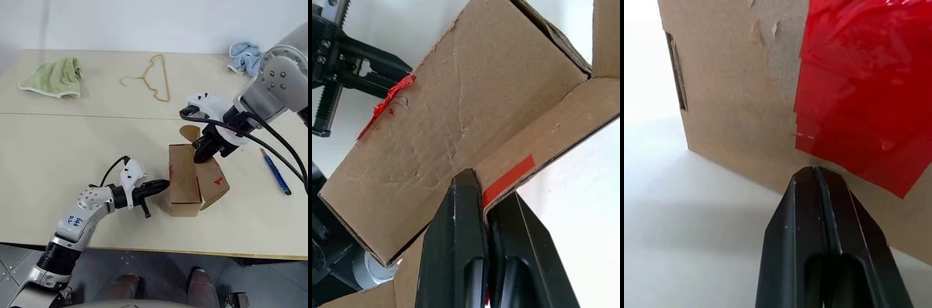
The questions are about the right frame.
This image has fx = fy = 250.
What's the depth to the spot at (680,21)? 87 millimeters.
Determine whether the red tape @ (887,90) is positioned at a distance of less than 40 millimeters from the camera. Nope.
Under 220 millimeters from the camera, the spot at (711,227)? Yep.
The spot at (869,69) vs the spot at (726,91): is the first one nearer the camera? Yep.
